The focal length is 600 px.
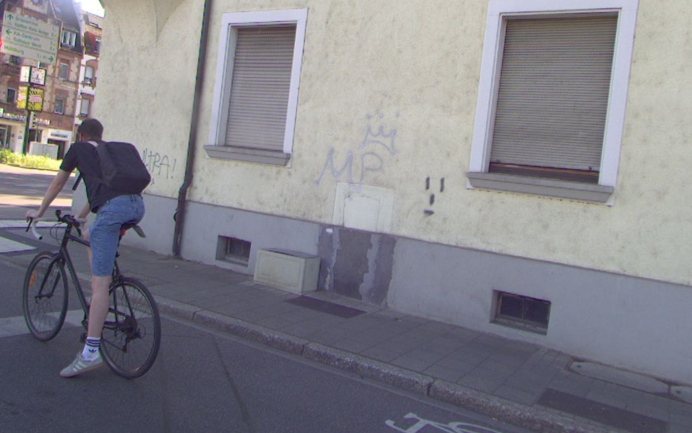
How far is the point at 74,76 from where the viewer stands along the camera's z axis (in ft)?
211

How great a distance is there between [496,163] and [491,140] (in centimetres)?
26

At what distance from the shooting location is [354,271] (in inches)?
296

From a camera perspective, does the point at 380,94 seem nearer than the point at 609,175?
No

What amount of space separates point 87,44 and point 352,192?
2656 inches

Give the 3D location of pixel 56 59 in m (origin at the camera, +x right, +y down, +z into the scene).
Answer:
(-5.31, -2.78, 10.69)

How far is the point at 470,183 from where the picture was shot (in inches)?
272

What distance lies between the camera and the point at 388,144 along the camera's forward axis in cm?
740

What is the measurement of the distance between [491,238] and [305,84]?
10.4ft

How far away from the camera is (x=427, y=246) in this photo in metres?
7.06

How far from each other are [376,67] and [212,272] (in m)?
3.45

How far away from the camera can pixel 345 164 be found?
7659mm

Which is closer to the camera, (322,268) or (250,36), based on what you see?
(322,268)

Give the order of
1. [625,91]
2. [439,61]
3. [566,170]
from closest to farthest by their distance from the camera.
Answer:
[625,91] → [566,170] → [439,61]

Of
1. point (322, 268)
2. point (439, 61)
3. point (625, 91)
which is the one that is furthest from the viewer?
point (322, 268)

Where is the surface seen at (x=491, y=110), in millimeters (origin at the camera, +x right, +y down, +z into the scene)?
(1645, -1159, 6788)

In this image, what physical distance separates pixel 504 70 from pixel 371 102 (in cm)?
165

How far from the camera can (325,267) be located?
25.3 ft

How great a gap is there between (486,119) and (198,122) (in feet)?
14.3

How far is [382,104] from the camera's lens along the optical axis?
24.4 ft

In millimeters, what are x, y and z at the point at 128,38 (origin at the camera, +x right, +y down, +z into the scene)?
(-3599, -2841, 9688)

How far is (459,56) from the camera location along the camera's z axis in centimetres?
695

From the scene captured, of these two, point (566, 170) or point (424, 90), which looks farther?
point (424, 90)
